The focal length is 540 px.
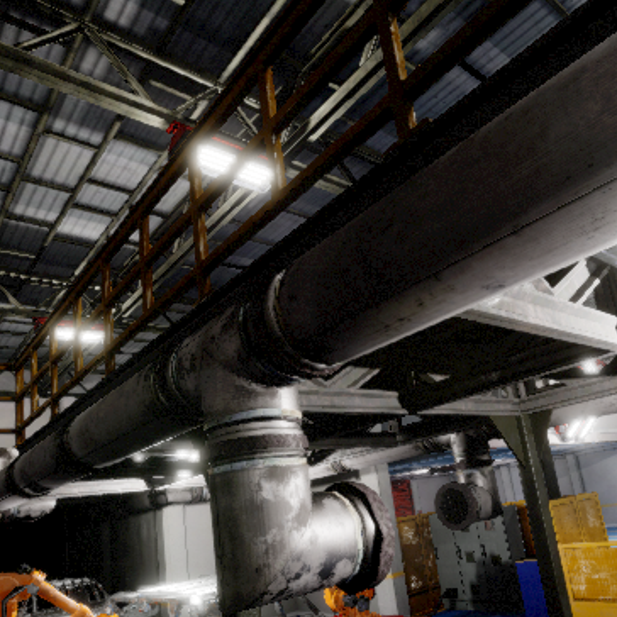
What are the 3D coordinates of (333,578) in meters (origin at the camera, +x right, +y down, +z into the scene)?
(0.12, 1.33, 2.49)

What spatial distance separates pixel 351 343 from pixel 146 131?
8.73 m

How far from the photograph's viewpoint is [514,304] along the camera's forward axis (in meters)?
2.74

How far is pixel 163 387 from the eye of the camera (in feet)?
10.0

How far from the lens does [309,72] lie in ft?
28.4

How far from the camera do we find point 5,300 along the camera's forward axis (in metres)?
15.1

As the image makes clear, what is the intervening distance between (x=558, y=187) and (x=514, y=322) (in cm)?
136

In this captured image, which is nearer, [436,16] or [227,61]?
[436,16]

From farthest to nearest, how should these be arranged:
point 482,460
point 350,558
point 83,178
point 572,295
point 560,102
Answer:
point 83,178, point 482,460, point 572,295, point 350,558, point 560,102

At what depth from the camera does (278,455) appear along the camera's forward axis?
250 cm

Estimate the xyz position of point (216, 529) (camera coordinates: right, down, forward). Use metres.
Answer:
(-0.43, 1.05, 2.45)

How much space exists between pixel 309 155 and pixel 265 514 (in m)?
9.26

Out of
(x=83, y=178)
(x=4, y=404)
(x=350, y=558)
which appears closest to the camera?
(x=350, y=558)

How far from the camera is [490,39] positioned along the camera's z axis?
8740 mm

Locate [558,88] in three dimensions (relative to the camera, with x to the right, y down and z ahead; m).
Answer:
(0.64, -0.55, 1.44)

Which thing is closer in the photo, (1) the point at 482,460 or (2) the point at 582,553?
(1) the point at 482,460

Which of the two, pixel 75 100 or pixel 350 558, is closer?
pixel 350 558

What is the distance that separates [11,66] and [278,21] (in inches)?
185

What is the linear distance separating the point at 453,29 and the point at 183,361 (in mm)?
7606

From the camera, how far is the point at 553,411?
595 cm

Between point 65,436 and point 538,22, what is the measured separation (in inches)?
337

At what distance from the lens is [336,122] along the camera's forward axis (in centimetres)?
1009

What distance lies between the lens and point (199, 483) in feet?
31.9
